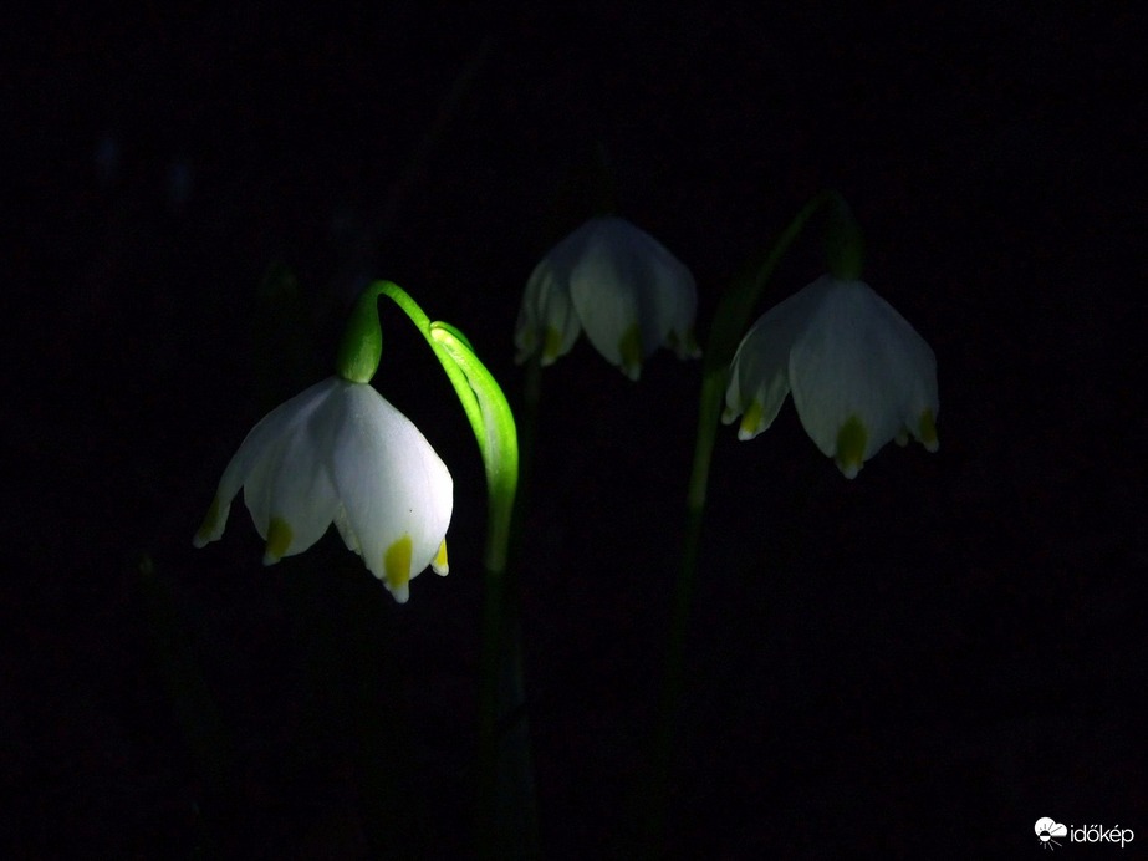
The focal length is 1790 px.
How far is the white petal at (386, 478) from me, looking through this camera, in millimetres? roughly 170 millimeters
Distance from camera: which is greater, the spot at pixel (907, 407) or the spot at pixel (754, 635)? the spot at pixel (754, 635)
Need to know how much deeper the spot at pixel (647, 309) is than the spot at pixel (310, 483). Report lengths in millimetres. roughly 45 millimeters
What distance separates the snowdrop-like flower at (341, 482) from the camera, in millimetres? roughly 169 millimeters
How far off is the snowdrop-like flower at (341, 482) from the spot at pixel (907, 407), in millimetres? roughly 60 millimeters
